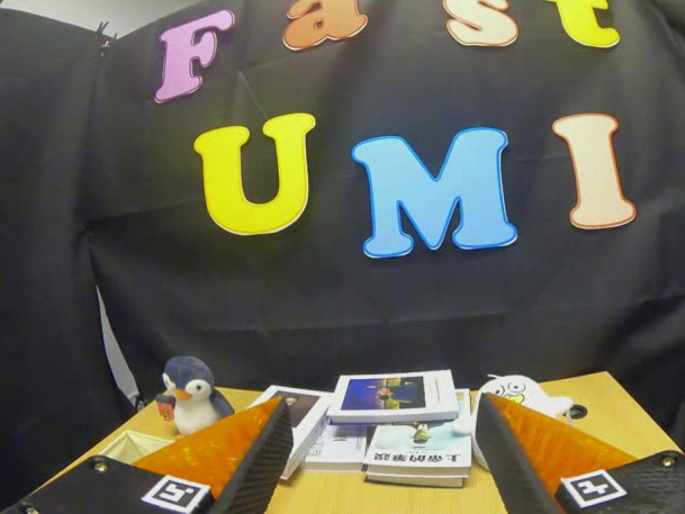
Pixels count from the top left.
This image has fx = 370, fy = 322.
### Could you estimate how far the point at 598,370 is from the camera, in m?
The point at 598,370 appears at a camera distance of 0.745 m.

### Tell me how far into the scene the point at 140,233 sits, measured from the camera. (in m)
In this image, the depth of the point at 140,233 is roughly 1.015 m.

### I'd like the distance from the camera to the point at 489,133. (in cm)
In camera coordinates, the point at 489,133 has a depth of 76.7 cm.

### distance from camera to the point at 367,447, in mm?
The point at 367,447 is at a depth of 595 mm.

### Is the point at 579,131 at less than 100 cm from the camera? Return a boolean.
True

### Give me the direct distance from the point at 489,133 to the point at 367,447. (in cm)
The real-world distance between the point at 489,133 and the point at 367,447 is approximately 81.3 cm.

